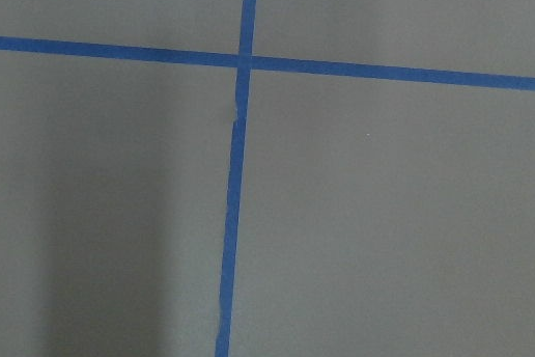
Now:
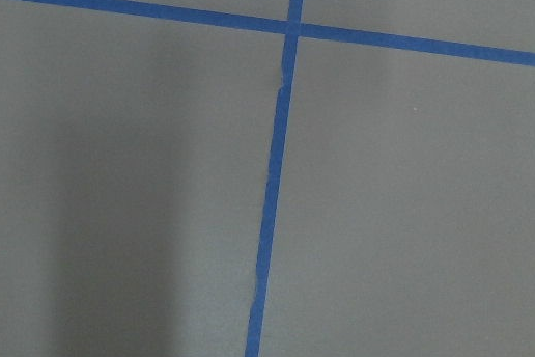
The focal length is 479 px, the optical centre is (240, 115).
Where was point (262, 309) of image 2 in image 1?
[228, 337]
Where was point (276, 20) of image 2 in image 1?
[228, 54]
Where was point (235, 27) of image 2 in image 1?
[189, 63]
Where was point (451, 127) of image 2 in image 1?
[404, 150]
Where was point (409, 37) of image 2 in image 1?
[358, 65]
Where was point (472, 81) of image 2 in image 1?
[423, 104]
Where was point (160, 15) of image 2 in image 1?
[115, 55]
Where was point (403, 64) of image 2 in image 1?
[354, 91]
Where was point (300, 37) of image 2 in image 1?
[252, 70]
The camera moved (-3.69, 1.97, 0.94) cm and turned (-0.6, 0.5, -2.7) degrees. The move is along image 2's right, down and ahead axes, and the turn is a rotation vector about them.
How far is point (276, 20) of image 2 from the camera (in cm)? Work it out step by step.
In image 1: (228, 54)
Lens distortion: small
Corrected for the turn = (228, 54) rotated by (0.6, -0.5, 2.7) degrees = (227, 48)
Disparity in x = 227 - 276 = -49 px
Pixels from centre = 227 - 240 = -13 px
Depth = (focal length · move right - pixels from centre · move ahead) / disparity = (479 · (-3.69) - (-13) · 0.94) / (-49) = (-1767.51 - (-12.22)) / (-49) = -1755.29 / (-49) = 35.8 cm
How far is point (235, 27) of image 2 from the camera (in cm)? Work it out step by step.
In image 1: (189, 63)
Lens distortion: small
Corrected for the turn = (189, 63) rotated by (0.6, -0.5, 2.7) degrees = (187, 55)
Disparity in x = 187 - 235 = -48 px
Pixels from centre = 187 - 240 = -53 px
Depth = (focal length · move right - pixels from centre · move ahead) / disparity = (479 · (-3.69) - (-53) · 0.94) / (-48) = (-1767.51 - (-49.82)) / (-48) = -1717.69 / (-48) = 35.8 cm
